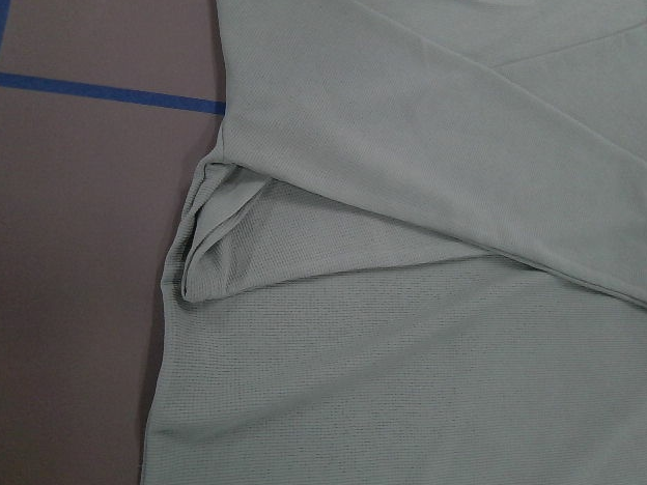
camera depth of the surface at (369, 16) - 401 mm
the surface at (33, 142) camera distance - 312 mm
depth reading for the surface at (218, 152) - 328 mm
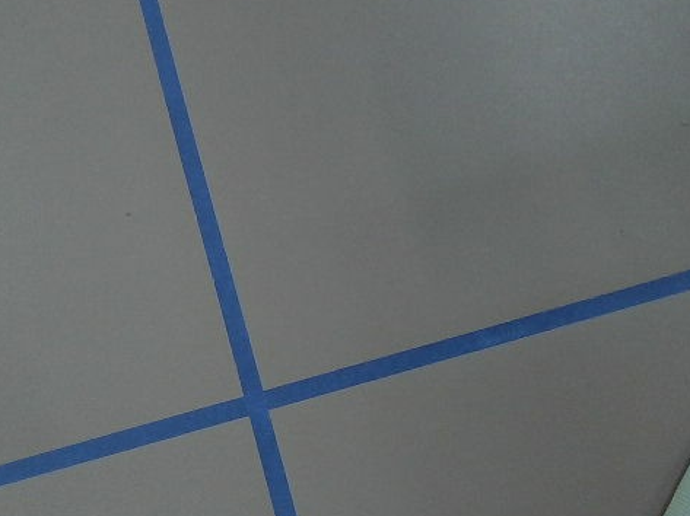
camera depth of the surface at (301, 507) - 320 mm
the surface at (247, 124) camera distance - 364 mm
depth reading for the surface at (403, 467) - 327 mm
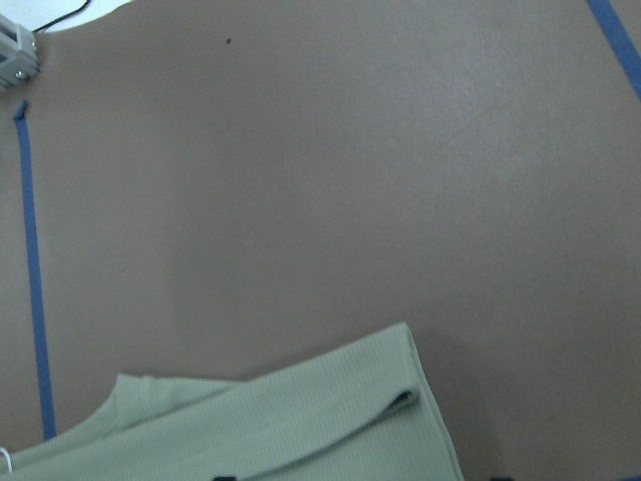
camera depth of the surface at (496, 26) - 273 mm
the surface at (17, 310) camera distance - 329 mm
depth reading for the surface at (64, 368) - 305 mm
